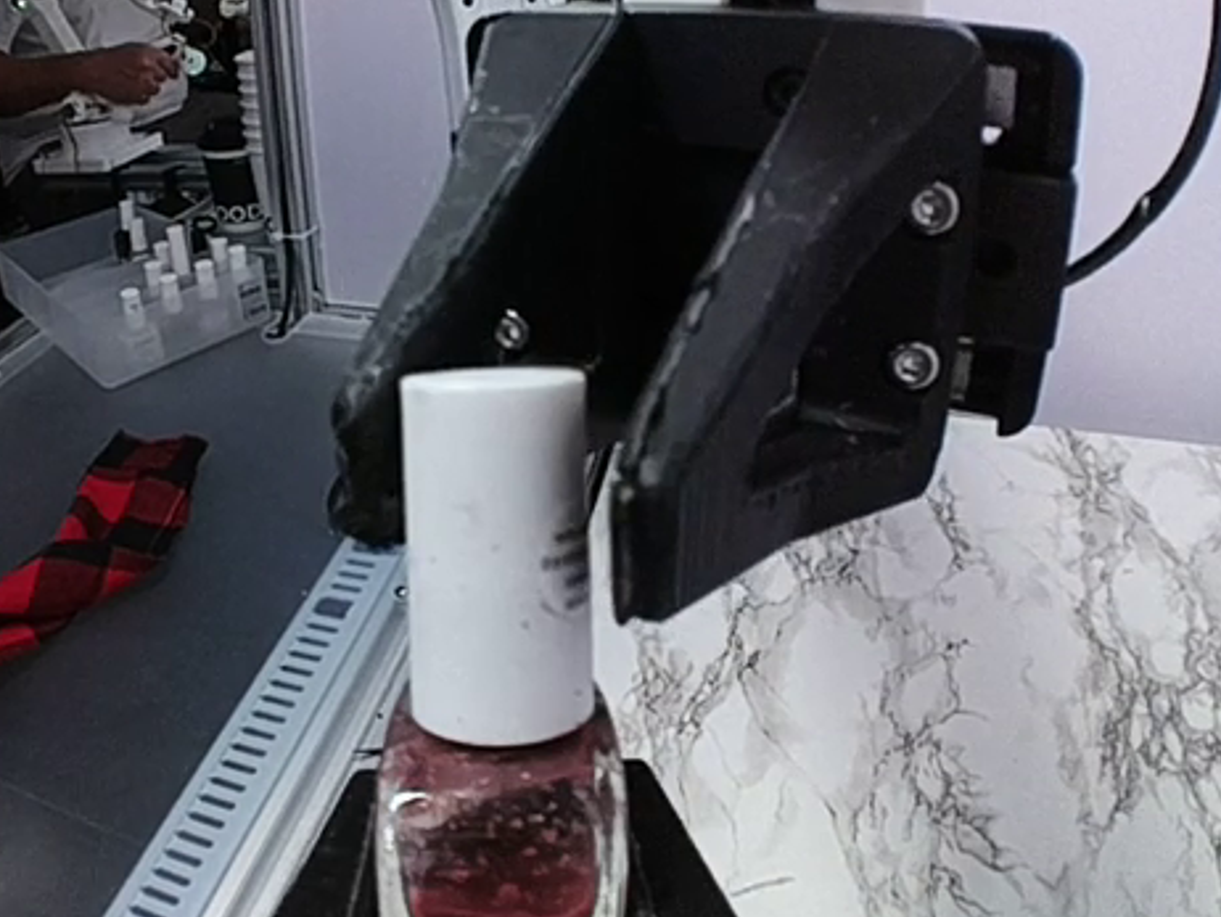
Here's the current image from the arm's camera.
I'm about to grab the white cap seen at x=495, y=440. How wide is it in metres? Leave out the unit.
0.014

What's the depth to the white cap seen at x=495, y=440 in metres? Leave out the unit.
0.069

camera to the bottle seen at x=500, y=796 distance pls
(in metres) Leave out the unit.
0.067

